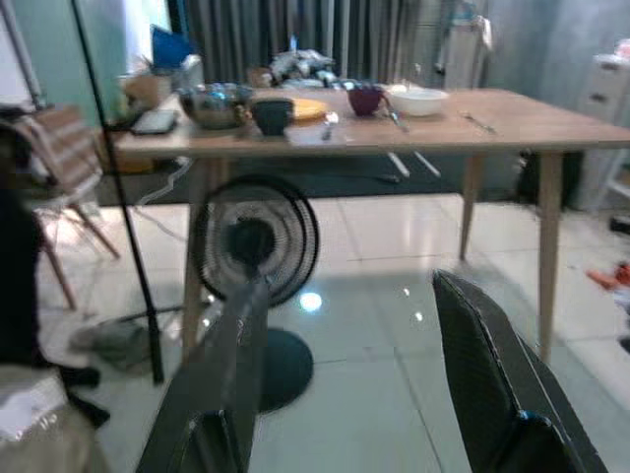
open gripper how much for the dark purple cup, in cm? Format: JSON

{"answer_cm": 7.5}

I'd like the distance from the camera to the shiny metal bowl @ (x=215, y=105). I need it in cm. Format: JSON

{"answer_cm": 81.9}

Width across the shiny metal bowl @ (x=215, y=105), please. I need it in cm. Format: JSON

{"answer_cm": 13.4}

